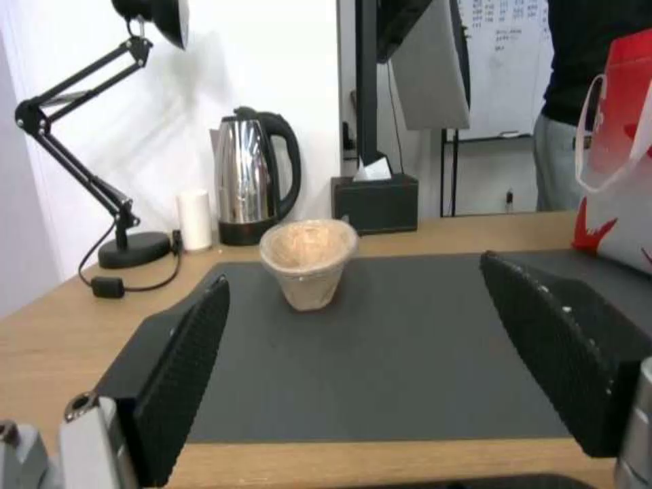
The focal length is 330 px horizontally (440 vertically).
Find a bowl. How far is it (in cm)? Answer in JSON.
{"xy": [306, 253], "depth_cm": 57.3}
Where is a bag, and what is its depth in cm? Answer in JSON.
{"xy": [614, 216], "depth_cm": 53.3}
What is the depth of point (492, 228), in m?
0.787
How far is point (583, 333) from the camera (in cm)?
7.8
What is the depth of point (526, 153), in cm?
281.3
